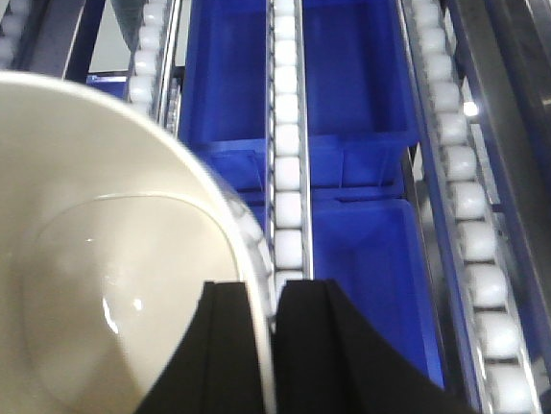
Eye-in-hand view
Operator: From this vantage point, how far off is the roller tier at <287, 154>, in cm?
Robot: 43.5 cm
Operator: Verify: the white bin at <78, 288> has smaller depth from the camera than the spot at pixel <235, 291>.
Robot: No
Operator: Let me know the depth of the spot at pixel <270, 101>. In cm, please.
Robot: 46.6 cm
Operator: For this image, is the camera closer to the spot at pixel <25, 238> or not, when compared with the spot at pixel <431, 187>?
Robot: Yes
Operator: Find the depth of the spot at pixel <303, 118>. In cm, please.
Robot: 45.4 cm
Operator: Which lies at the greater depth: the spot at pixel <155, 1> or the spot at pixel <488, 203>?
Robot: The spot at pixel <155, 1>
